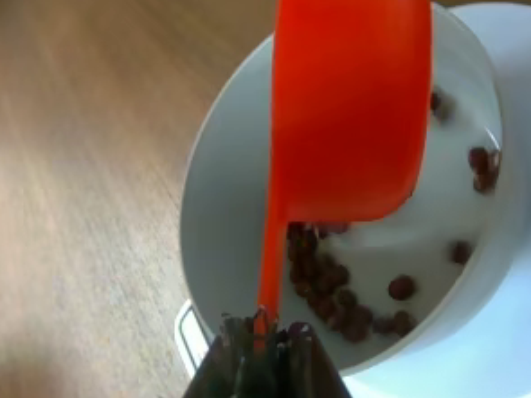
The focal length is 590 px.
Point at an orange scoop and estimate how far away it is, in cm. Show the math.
Position in the image: (351, 31)
Endpoints: (272, 130), (423, 140)
Span in the image = sqrt((423 - 272)**2 + (140 - 130)**2) = 151 px
True span ~ 2.6 cm
Distance = focal length * true span / span in the image = 590 * 2.6 / 151 = 10.2 cm
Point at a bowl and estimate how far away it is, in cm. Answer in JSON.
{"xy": [396, 245], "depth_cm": 20.0}
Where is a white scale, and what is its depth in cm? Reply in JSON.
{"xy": [501, 393], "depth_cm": 16.8}
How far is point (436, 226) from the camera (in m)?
0.195
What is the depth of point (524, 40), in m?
0.198
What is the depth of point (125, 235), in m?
0.387
